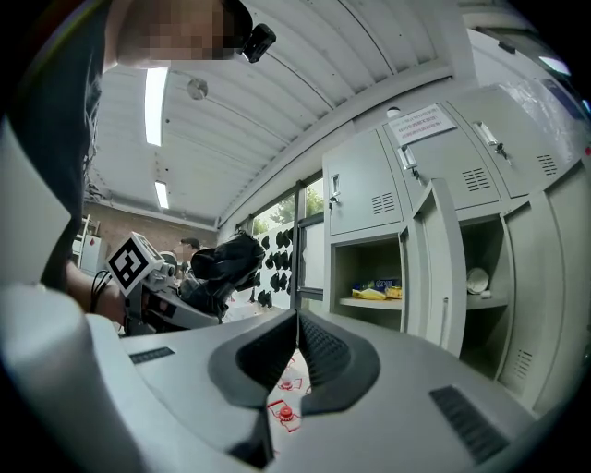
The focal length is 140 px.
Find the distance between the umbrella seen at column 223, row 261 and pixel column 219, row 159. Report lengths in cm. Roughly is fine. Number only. 245
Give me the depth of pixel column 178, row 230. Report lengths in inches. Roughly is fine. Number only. 135
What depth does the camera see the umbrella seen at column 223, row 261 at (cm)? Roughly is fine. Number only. 19
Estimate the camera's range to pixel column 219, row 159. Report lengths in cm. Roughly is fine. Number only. 189
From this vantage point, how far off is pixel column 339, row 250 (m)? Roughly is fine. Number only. 0.56
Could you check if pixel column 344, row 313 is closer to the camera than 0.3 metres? No.
